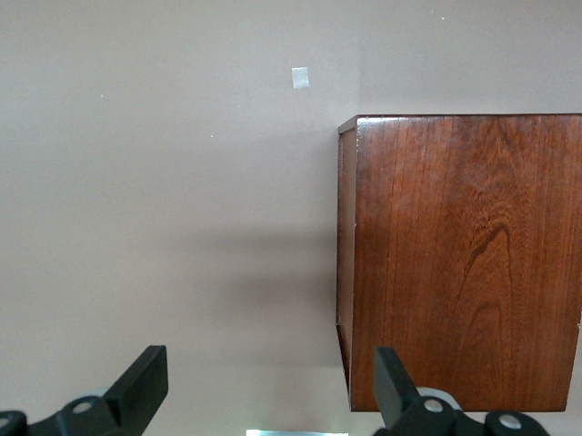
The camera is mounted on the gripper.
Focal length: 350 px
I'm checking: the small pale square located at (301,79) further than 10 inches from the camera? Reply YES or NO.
YES
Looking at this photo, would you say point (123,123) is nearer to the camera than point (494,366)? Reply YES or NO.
NO
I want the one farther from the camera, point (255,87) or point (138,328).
point (138,328)
